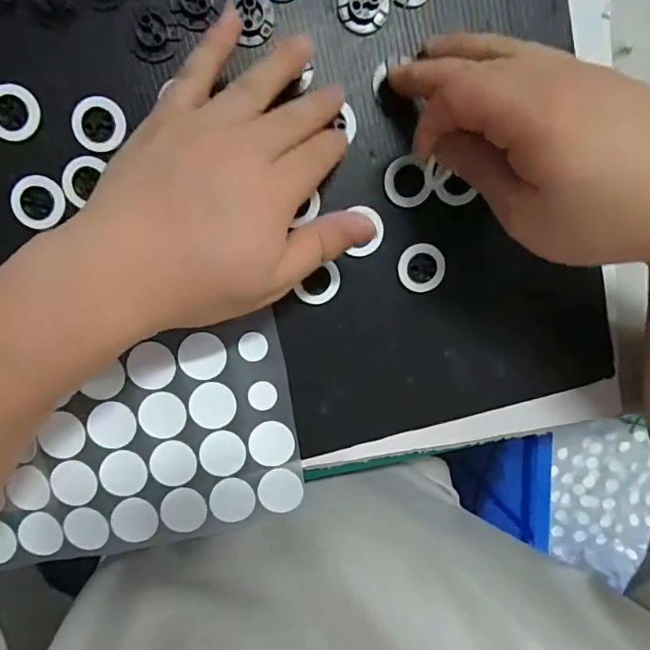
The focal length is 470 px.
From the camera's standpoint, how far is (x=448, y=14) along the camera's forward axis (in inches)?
11.21

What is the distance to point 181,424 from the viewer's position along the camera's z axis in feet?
0.906

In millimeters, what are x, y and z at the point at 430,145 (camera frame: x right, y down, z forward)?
(51, -90, 247)

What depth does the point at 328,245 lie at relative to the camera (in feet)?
0.766

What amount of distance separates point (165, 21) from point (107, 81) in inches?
1.75

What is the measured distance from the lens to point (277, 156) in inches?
8.79

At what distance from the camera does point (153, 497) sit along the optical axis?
27.8cm

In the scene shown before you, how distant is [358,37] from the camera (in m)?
0.275

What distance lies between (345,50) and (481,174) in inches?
4.39

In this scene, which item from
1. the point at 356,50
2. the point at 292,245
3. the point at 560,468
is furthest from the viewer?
the point at 560,468

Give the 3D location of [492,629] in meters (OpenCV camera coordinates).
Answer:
(0.084, 0.155, 0.241)

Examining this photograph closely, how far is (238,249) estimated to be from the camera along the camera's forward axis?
0.674 ft

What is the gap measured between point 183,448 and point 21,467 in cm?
9.8

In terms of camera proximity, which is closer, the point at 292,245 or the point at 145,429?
the point at 292,245

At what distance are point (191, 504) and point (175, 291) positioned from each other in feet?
0.507

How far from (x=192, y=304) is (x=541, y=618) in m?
0.245

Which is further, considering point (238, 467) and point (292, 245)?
point (238, 467)

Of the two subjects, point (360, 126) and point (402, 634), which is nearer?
point (402, 634)

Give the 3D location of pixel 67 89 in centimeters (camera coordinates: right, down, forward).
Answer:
(-14.0, -12.7, 25.0)

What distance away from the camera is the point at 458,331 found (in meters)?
0.307

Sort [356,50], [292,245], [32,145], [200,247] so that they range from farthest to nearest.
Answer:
[356,50], [32,145], [292,245], [200,247]

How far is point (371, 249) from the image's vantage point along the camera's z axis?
0.286 meters

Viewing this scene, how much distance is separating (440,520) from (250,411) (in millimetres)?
183
